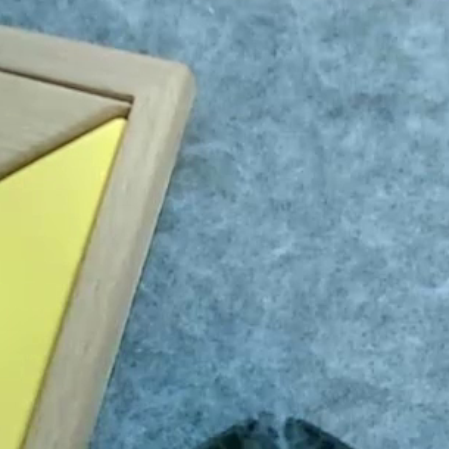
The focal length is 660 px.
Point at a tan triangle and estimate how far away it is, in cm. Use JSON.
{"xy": [13, 119], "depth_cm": 14.2}
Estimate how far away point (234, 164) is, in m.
0.148
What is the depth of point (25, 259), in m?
0.135
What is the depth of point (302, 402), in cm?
13.8
